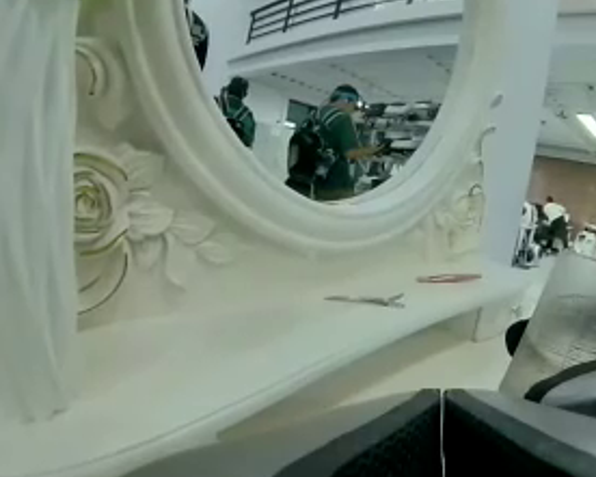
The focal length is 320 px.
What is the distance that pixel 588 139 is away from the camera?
3.197m

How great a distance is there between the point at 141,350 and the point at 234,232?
12.1cm

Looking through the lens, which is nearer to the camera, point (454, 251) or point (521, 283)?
point (521, 283)

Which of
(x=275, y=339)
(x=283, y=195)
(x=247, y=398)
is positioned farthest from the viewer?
(x=283, y=195)

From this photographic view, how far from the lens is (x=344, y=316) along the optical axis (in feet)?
1.042

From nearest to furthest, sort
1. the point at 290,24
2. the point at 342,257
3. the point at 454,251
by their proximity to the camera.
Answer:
the point at 342,257 < the point at 454,251 < the point at 290,24

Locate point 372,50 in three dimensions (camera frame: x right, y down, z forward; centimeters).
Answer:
(73.3, -221.6, 348.4)

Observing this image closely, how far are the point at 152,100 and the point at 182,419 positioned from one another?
20.4cm

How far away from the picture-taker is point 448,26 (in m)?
2.666

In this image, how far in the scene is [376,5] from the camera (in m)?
3.509

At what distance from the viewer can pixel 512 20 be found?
0.458 m

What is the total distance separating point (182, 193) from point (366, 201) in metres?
0.217

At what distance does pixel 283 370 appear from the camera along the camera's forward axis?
23.5 centimetres

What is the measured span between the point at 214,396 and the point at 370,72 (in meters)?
4.379

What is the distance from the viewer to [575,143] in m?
3.329

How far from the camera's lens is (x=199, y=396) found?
20.3 centimetres

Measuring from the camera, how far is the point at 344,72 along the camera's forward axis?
13.504 ft

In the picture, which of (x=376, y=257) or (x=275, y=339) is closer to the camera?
(x=275, y=339)

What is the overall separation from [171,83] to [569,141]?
5.075 m

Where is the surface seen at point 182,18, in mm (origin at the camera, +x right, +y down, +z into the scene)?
(-94, -153, 222)

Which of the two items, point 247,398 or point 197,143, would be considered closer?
point 247,398

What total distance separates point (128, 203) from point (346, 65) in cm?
444.4

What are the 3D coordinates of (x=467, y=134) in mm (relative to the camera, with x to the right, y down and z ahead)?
(258, -170, 455)
